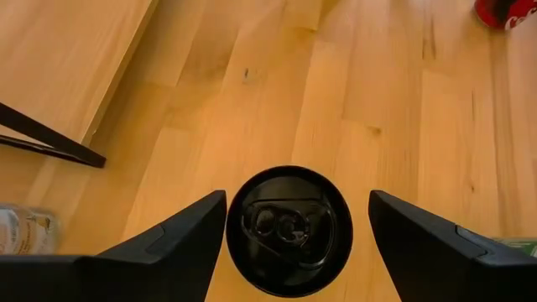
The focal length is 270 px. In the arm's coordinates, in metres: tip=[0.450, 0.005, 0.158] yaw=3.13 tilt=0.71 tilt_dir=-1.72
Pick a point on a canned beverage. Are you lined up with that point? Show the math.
Canned beverage: at (502, 13)
Going straight down, the gripper lands at: (262, 231)
Offset right in the picture ≈ 0.309 m
Offset up in the picture ≈ 0.273 m
Picture right, in the arm's axes = (cos(yaw), sin(yaw)) = (cos(3.13), sin(3.13)) = (-1.000, 0.012)
Picture up, in the arm's axes = (-sin(yaw), cos(yaw)) = (-0.012, -1.000)
Move = offset right × picture right + offset up × picture up = 0.309 × (-1.000, 0.012) + 0.273 × (-0.012, -1.000) = (-0.312, -0.269) m
New position = tip + move = (0.450, 0.005) + (-0.312, -0.269) = (0.138, -0.264) m
Distance to move = √((-0.312)² + (-0.269)²) = 0.412 m
Lined up (within 0.02 m)? 0.412 ≥ 0.02, so no
